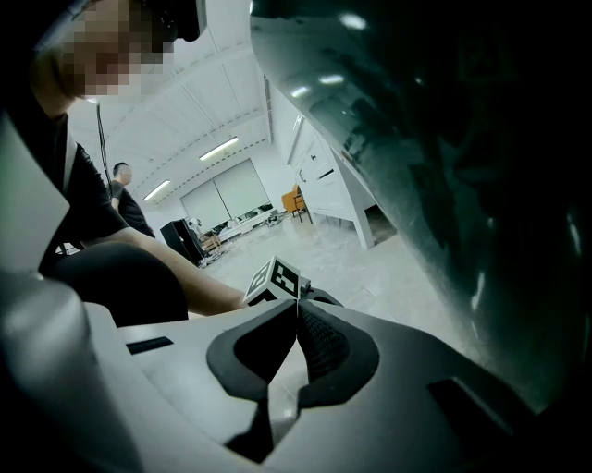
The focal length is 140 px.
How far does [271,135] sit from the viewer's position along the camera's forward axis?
4.198 meters

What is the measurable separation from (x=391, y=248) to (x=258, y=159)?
16.481ft

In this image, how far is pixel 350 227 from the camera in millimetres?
1075

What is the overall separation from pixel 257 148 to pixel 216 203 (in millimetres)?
2471

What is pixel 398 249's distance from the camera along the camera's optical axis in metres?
0.560

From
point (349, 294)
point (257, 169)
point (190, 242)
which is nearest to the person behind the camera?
point (349, 294)

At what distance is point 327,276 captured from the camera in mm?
644

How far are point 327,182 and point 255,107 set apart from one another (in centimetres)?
368.2

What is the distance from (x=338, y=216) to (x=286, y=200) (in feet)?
7.167

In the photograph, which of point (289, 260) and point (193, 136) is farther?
point (193, 136)

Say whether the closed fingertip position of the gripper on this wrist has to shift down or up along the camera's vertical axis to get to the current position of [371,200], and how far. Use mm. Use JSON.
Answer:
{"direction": "up", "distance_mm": 213}

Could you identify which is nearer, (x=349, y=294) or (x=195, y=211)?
(x=349, y=294)

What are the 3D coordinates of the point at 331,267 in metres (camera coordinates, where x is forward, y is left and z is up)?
(0.704, -0.190, -0.182)

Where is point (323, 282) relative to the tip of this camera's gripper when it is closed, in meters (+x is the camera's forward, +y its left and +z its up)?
(0.514, -0.137, -0.178)

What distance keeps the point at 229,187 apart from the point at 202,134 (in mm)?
2046

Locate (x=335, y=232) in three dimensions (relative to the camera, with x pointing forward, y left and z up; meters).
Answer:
(1.144, -0.336, 0.003)

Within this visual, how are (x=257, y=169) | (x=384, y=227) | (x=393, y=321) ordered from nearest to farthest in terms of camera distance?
1. (x=393, y=321)
2. (x=384, y=227)
3. (x=257, y=169)

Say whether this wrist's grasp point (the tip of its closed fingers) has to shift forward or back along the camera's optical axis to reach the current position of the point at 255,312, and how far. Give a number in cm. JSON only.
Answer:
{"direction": "back", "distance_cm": 2.5}

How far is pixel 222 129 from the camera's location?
2914mm

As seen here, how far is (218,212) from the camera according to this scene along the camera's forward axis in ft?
15.440

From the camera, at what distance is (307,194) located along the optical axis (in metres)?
1.345

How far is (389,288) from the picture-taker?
0.406 metres

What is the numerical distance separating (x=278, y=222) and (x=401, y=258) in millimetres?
3088

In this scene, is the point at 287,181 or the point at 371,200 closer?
the point at 371,200

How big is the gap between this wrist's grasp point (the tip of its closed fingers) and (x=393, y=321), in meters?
0.387

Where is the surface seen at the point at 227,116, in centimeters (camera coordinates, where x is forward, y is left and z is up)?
(261.3, 166.4, 283.3)

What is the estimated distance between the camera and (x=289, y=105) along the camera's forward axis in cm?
176.9
